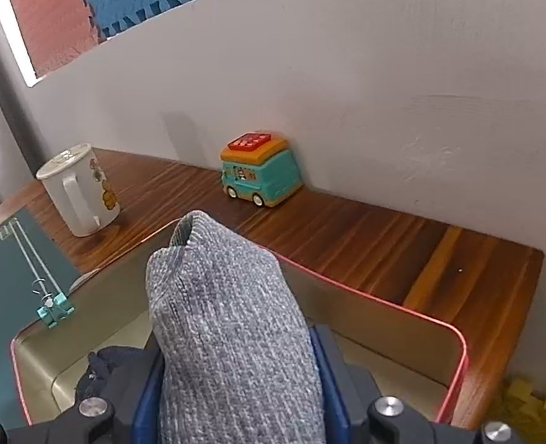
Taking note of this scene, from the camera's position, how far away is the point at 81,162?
422mm

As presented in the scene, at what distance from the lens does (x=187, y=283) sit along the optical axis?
0.301ft

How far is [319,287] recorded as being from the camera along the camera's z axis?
21.3 cm

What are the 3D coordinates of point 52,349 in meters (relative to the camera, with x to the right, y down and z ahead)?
(-0.167, 0.097, 0.244)

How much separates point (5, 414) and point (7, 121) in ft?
4.77

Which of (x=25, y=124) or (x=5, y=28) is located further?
(x=25, y=124)

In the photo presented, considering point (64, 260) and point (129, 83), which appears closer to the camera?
point (64, 260)

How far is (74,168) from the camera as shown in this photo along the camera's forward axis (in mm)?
416

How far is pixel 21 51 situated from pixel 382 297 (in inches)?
49.84

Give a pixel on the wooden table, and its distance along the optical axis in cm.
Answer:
(371,240), 31.0 cm

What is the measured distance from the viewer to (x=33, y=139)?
4.484 feet

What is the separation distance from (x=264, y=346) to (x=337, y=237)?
0.25 meters

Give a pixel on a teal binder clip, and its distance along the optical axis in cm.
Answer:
(54,306), 23.7 cm

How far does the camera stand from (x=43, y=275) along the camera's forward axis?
400 millimetres

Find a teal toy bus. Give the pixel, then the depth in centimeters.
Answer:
[260, 177], 37.7 centimeters

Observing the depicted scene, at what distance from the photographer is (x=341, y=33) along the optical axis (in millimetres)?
271

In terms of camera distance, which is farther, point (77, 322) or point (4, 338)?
point (4, 338)

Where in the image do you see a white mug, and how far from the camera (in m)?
[79,191], 0.416 m

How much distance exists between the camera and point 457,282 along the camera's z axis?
24.8cm

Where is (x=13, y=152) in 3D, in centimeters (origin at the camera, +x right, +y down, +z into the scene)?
(-105.0, -29.5, 127.3)

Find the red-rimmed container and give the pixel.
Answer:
(458, 353)

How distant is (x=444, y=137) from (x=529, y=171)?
0.232 ft
